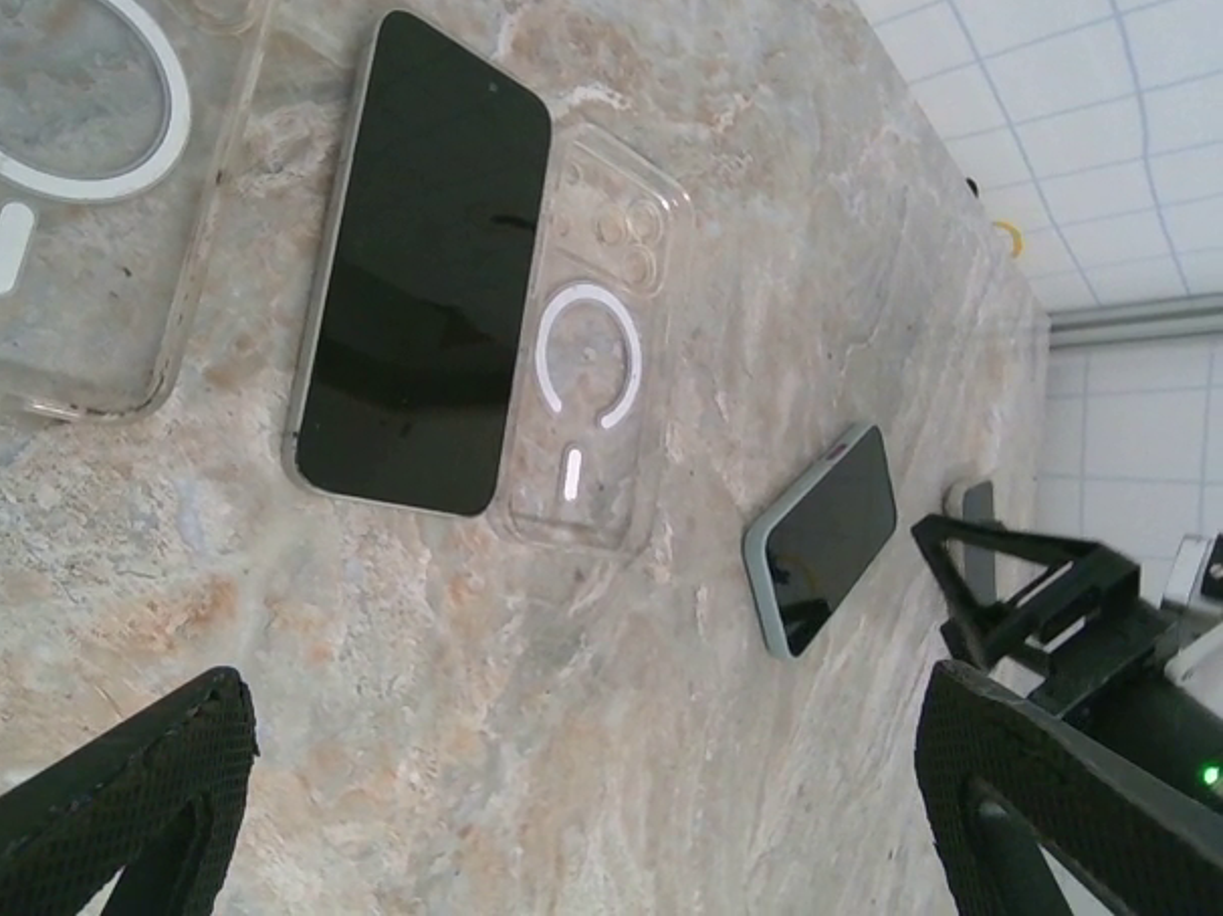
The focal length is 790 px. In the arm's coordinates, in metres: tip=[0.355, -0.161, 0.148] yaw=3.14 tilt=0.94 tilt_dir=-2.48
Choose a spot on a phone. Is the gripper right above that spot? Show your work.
Phone: pixel (400, 400)
Spot straight below the gripper: (163, 591)
Gap right in the image ≈ 0.062 m
Gap up in the image ≈ 0.050 m
Image right, in the arm's axes = (cos(yaw), sin(yaw)) = (cos(3.14), sin(3.14)) = (-1.000, 0.002)
Image up, in the arm's axes = (-sin(yaw), cos(yaw)) = (-0.002, -1.000)
Move = gap right × image right + gap up × image up = 0.062 × (-1.000, 0.002) + 0.050 × (-0.002, -1.000) = (-0.062, -0.050) m
Target = tip + move = (0.355, -0.161) + (-0.062, -0.050) = (0.293, -0.211) m
Distance to move = √((-0.062)² + (-0.050)²) = 0.080 m
Lined up (within 0.02 m)? 0.080 ≥ 0.02, so no
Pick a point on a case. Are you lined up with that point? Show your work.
Case: pixel (584, 440)
Spot straight below the gripper: (163, 591)
Gap right in the image ≈ 0.147 m
Gap up in the image ≈ 0.040 m
Image right, in the arm's axes = (cos(yaw), sin(yaw)) = (cos(3.14), sin(3.14)) = (-1.000, 0.002)
Image up, in the arm's axes = (-sin(yaw), cos(yaw)) = (-0.002, -1.000)
Move = gap right × image right + gap up × image up = 0.147 × (-1.000, 0.002) + 0.040 × (-0.002, -1.000) = (-0.147, -0.040) m
Target = tip + move = (0.355, -0.161) + (-0.147, -0.040) = (0.208, -0.201) m
Distance to move = √((-0.147)² + (-0.040)²) = 0.152 m
Lined up (within 0.02 m)? 0.152 ≥ 0.02, so no
